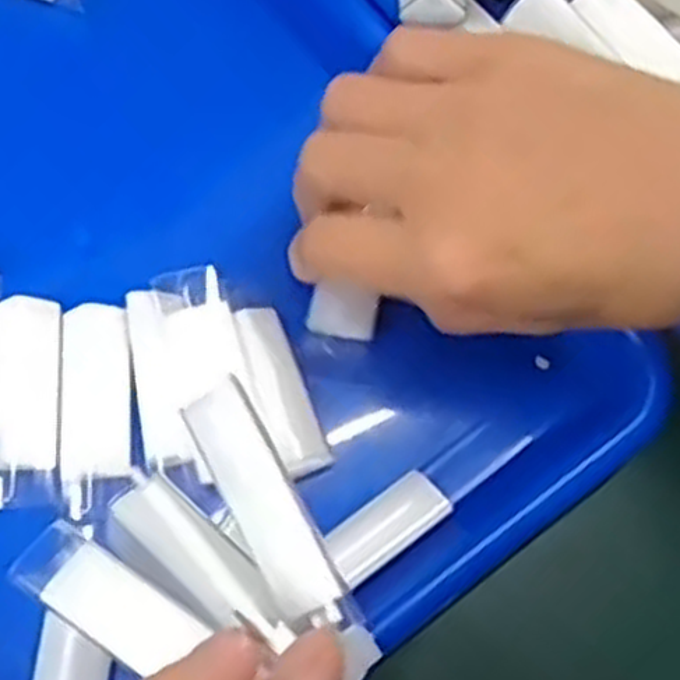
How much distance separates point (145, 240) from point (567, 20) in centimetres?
16.6

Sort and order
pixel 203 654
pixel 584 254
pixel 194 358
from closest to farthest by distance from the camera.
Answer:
pixel 203 654, pixel 584 254, pixel 194 358

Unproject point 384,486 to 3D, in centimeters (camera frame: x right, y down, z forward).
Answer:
(1.4, 4.6, 33.2)

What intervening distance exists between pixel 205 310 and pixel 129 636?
12.1 centimetres

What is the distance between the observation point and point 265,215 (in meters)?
0.377

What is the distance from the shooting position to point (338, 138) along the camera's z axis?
29.6 centimetres

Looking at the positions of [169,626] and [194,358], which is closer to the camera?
[169,626]

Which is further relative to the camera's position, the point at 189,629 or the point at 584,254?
the point at 584,254

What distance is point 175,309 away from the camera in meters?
0.328

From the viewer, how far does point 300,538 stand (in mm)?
237

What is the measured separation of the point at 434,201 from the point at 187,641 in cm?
12.7

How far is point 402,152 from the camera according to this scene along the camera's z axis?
28.4 cm

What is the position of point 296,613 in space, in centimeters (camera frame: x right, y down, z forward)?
(-1.0, 6.0, 23.2)

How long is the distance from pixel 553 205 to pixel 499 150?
0.020 m

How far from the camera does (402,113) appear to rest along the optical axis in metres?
0.287

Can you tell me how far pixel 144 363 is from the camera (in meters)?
0.327

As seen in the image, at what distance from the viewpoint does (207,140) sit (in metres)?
0.380

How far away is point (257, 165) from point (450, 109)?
116mm

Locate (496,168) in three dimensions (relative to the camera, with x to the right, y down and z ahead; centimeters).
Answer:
(4.0, -4.5, 27.0)

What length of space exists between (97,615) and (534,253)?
0.139 meters

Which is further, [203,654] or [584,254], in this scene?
[584,254]

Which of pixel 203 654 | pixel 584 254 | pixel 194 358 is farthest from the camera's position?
pixel 194 358

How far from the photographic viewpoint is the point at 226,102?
0.378 metres
